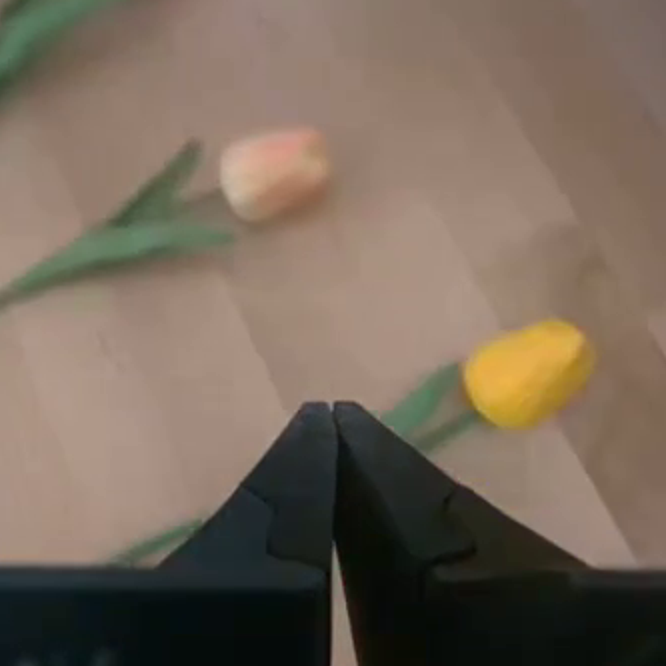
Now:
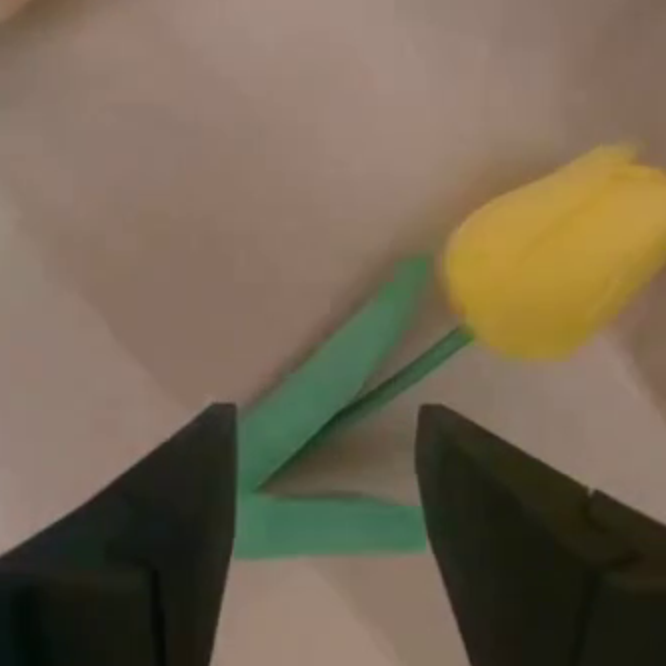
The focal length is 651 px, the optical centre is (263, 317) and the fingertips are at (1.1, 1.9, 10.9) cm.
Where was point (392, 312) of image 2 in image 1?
[428, 396]
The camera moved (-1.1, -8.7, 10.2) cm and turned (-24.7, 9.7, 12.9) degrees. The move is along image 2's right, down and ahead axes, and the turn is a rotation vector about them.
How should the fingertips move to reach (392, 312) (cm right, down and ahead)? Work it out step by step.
Same point in image 1: (428, 396)
Lens distortion: small
With the camera's turn undone = (428, 396) rotated by (24.7, -9.7, -12.9) degrees = (300, 84)
Parallax in y = 84 - 312 = -228 px
Pixels from centre = 84 - 317 = -233 px
Depth = (focal length * move down - pixels from centre * move ahead) / parallax = (651 * (-8.7) - (-233) * 10.2) / (-228) = (-5663.7 - (-2376.6)) / (-228) = -3287.1 / (-228) = 14.4 cm
Right of the camera = (x - centre x) * depth / focal length = (392 - 263) * 14.4 / 651 = 2.9 cm
Down from the camera = (y - centre y) * depth / focal length = (312 - 317) * 14.4 / 651 = -0.1 cm
From the fingertips = (right, down, depth) - fingertips = (2.9, -0.1, 14.4) - (1.1, 1.9, 10.9) = (1.8, -2.0, 3.5) cm
Between the fingers? no
